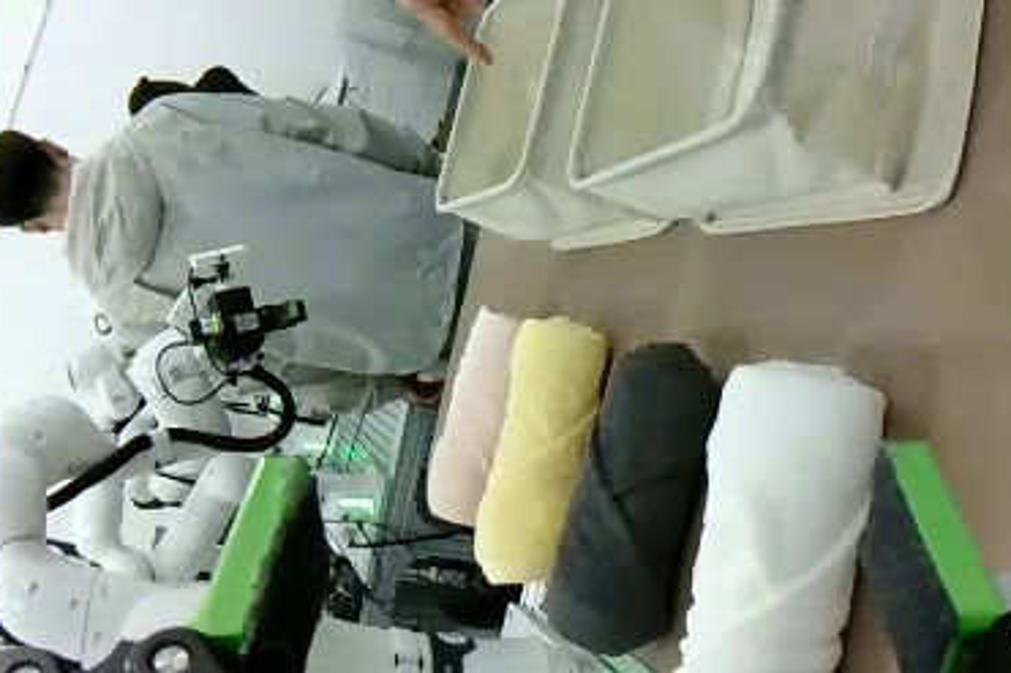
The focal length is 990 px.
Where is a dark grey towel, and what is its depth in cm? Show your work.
Location: (622, 549)
Endpoints: (598, 652), (675, 343)
Span in the image = sqrt((675 - 598)**2 + (652 - 343)**2) = 318 px
True span ~ 21.4 cm
Depth = focal length * true span / span in the image = 990 * 21.4 / 318 = 66.6 cm
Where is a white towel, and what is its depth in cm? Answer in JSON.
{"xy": [797, 426], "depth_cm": 47.0}
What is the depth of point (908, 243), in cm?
52.9
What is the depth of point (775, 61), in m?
0.457
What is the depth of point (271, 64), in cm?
477.0
